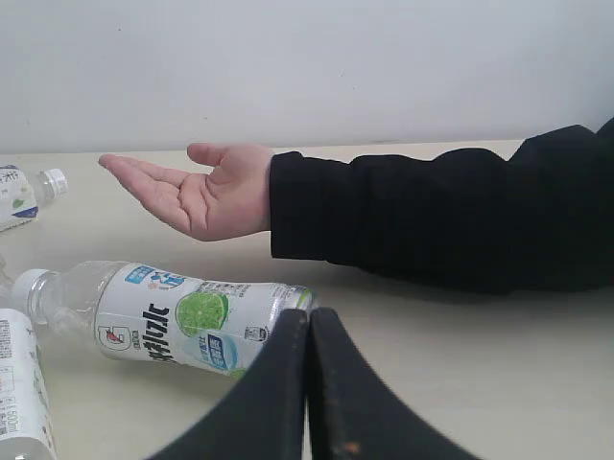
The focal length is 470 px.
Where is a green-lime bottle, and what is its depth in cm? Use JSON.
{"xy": [168, 316], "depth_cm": 30.4}
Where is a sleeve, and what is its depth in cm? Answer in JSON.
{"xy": [432, 220], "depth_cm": 34.4}
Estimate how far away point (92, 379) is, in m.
0.341
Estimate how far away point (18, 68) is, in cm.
59.3
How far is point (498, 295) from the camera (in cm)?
40.9
